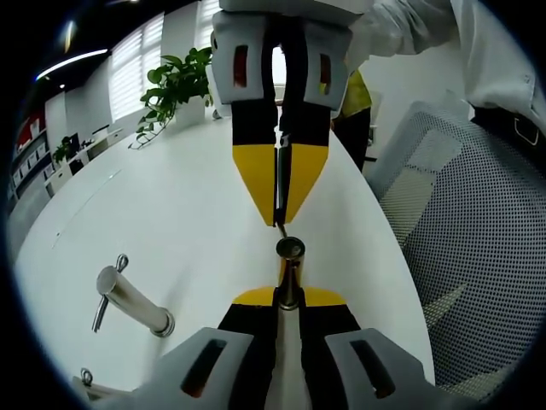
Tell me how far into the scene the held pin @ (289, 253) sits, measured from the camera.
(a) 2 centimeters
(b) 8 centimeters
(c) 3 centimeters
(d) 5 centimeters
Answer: b
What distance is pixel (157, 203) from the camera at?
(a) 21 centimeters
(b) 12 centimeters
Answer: a
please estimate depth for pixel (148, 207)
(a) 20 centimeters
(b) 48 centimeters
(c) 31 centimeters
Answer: a
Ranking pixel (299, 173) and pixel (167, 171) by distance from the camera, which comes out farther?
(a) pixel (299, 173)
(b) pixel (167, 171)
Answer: b
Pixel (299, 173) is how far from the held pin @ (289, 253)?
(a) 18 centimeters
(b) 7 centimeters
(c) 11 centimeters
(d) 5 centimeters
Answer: d
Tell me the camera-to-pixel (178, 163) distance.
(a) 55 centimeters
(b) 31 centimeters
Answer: b
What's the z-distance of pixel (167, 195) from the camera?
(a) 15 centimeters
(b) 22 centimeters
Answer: b
